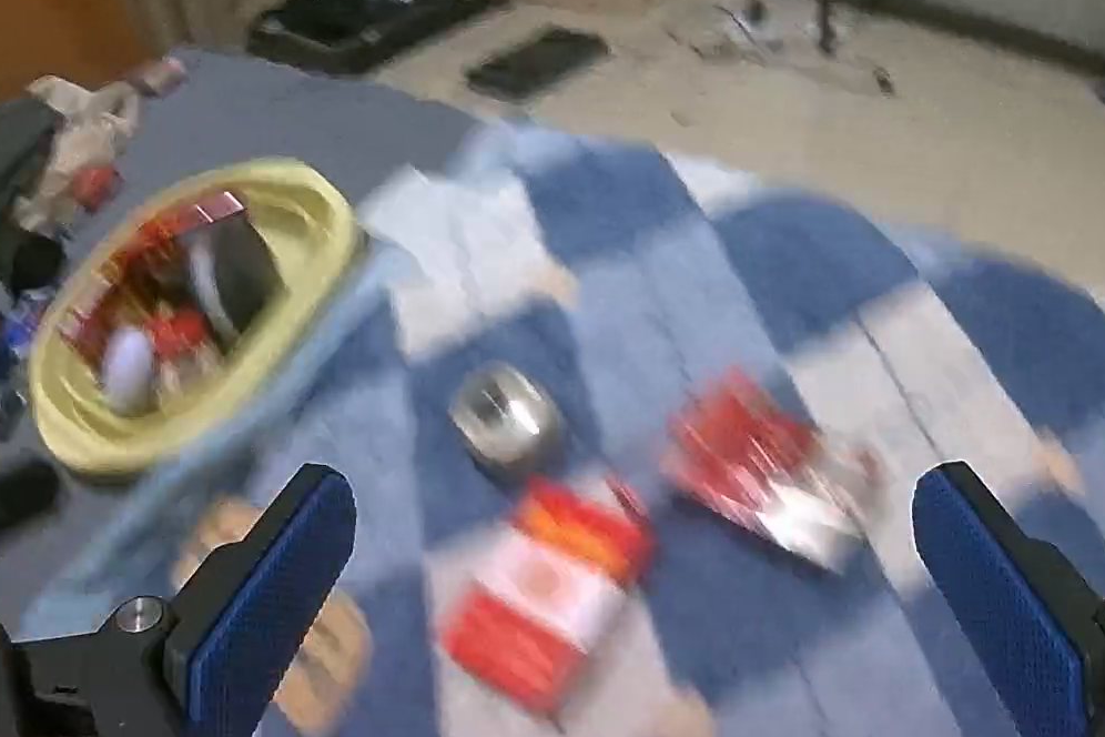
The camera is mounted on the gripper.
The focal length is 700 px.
Out of the red packs and the silver tin, which one is the farther away? The silver tin
Planning a pinch grasp: is the silver tin narrower than the 3 cm finger gap? No
